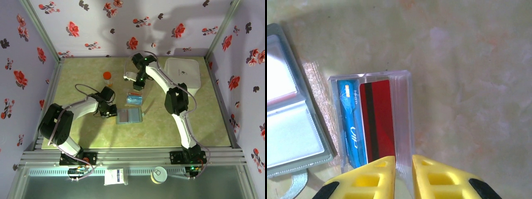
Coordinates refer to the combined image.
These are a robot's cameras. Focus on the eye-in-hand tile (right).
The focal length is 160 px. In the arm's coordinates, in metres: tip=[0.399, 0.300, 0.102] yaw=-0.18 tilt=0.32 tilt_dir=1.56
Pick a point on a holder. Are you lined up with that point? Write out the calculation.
Holder: pixel (292, 132)
Where the gripper would land: (407, 125)
Gap right in the image ≈ -0.131 m
Gap up in the image ≈ -0.008 m
Image right, in the arm's axes = (cos(yaw), sin(yaw)) = (cos(-0.18), sin(-0.18)) = (0.984, -0.179)
Image up, in the arm's axes = (-sin(yaw), cos(yaw)) = (0.179, 0.984)
Move = gap right × image right + gap up × image up = -0.131 × (0.984, -0.179) + (-0.008) × (0.179, 0.984) = (-0.130, 0.016) m
Goal = tip + move = (0.399, 0.300) + (-0.130, 0.016) = (0.269, 0.316) m
Length of the move = √((-0.130)² + 0.016²) = 0.131 m
Lined up (within 0.02 m)? 0.131 ≥ 0.02, so no
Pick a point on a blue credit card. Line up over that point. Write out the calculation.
Blue credit card: pixel (352, 128)
Where the gripper would land: (407, 125)
Gap right in the image ≈ -0.051 m
Gap up in the image ≈ 0.005 m
Image right, in the arm's axes = (cos(yaw), sin(yaw)) = (cos(-0.18), sin(-0.18)) = (0.984, -0.179)
Image up, in the arm's axes = (-sin(yaw), cos(yaw)) = (0.179, 0.984)
Move = gap right × image right + gap up × image up = -0.051 × (0.984, -0.179) + 0.005 × (0.179, 0.984) = (-0.049, 0.014) m
Goal = tip + move = (0.399, 0.300) + (-0.049, 0.014) = (0.350, 0.314) m
Length of the move = √((-0.049)² + 0.014²) = 0.051 m
Lined up to begin with (within 0.02 m)? 0.051 ≥ 0.02, so no
